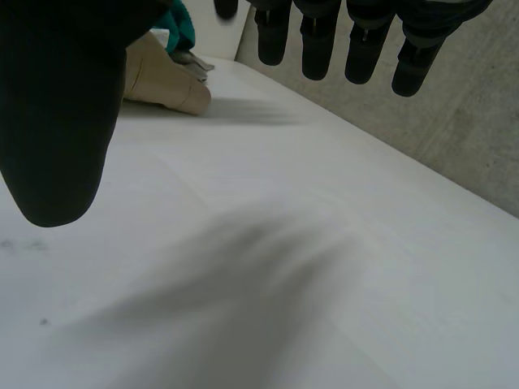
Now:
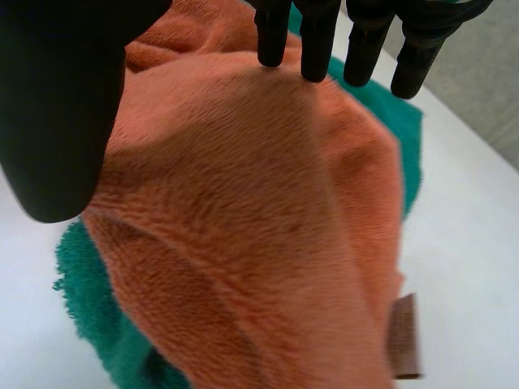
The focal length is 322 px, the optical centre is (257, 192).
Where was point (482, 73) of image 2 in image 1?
[394, 104]
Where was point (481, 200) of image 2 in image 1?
[440, 210]
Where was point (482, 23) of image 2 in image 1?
[382, 64]
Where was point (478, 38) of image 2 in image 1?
[382, 77]
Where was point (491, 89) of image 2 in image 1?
[406, 115]
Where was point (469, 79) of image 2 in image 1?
[385, 111]
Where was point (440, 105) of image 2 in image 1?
[369, 136]
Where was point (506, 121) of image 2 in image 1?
[425, 139]
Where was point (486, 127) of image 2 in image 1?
[411, 147]
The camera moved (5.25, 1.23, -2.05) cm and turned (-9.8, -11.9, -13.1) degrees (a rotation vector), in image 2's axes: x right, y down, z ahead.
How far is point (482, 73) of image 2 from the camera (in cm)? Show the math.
In image 1: (394, 104)
Lens distortion: small
Corrected for the turn = (394, 104) rotated by (9.8, 11.9, 13.1) degrees = (521, 75)
Shift in x = 521 - 482 = 39 px
Pixels from centre = 521 - 257 = 264 px
Depth = (focal length · move right - pixels from centre · move ahead) / shift = (322 · 5.25 - 264 · (-2.05)) / 39 = (1690.5 - (-541.2)) / 39 = 2231.7 / 39 = 57.2 cm
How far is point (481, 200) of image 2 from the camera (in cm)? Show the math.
In image 1: (440, 210)
Lens distortion: small
Corrected for the turn = (440, 210) rotated by (9.8, 11.9, 13.1) degrees = (536, 209)
Shift in x = 536 - 481 = 55 px
Pixels from centre = 536 - 257 = 279 px
Depth = (focal length · move right - pixels from centre · move ahead) / shift = (322 · 5.25 - 279 · (-2.05)) / 55 = (1690.5 - (-571.95)) / 55 = 2262.45 / 55 = 41.1 cm
